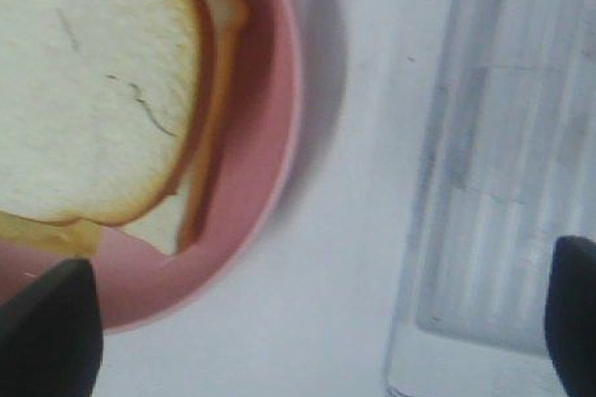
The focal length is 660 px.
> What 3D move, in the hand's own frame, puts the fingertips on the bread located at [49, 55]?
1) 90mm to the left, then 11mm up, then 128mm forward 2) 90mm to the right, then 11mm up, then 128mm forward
1
